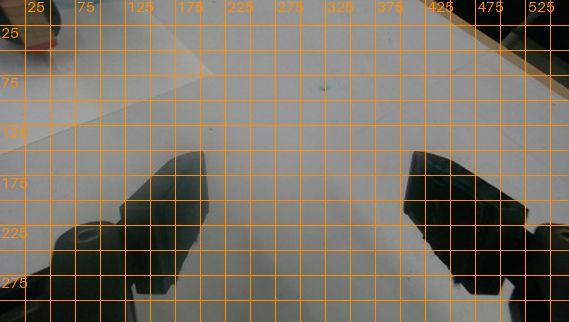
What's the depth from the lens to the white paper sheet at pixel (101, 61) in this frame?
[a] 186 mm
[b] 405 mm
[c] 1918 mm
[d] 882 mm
[a] 186 mm
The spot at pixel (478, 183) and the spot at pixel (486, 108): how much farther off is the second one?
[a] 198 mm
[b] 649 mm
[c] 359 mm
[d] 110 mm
[a] 198 mm
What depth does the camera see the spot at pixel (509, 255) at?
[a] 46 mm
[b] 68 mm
[b] 68 mm
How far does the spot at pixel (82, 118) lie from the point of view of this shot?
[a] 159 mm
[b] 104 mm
[a] 159 mm
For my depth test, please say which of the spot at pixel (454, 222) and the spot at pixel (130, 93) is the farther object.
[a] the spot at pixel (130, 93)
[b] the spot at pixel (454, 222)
[a] the spot at pixel (130, 93)
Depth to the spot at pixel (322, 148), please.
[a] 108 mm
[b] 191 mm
[b] 191 mm
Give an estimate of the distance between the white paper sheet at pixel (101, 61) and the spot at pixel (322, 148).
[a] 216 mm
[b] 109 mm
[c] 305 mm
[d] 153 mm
[d] 153 mm
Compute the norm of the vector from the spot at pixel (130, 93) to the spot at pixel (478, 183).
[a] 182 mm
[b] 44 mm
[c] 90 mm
[a] 182 mm
